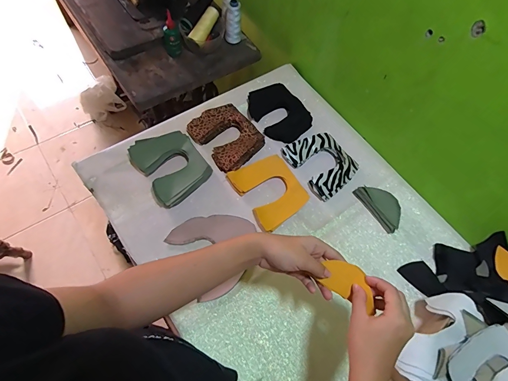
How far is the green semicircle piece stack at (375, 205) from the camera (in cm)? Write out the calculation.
Edge pixels: (360, 186), (397, 229)
Actual size ≈ 12.4 cm
Size in pixels = √((397 − 360)² + (229 − 186)²) = 57 px
Focal length ≈ 310 px
Distance = focal length × actual size ÷ size in pixels = 310 × 12.4 ÷ 57 = 67.4 cm
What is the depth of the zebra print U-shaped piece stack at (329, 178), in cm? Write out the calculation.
Edge pixels: (297, 139), (342, 188)
Actual size ≈ 15.2 cm
Size in pixels = √((342 − 297)² + (188 − 139)²) = 67 px
Distance = focal length × actual size ÷ size in pixels = 310 × 15.2 ÷ 67 = 70.3 cm
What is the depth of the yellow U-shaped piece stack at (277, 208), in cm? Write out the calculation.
Edge pixels: (241, 167), (281, 224)
Actual size ≈ 15.1 cm
Size in pixels = √((281 − 241)² + (224 − 167)²) = 70 px
Distance = focal length × actual size ÷ size in pixels = 310 × 15.1 ÷ 70 = 66.9 cm
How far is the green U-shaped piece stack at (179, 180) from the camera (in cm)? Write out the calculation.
Edge pixels: (136, 140), (179, 203)
Actual size ≈ 16.4 cm
Size in pixels = √((179 − 136)² + (203 − 140)²) = 76 px
Distance = focal length × actual size ÷ size in pixels = 310 × 16.4 ÷ 76 = 66.9 cm
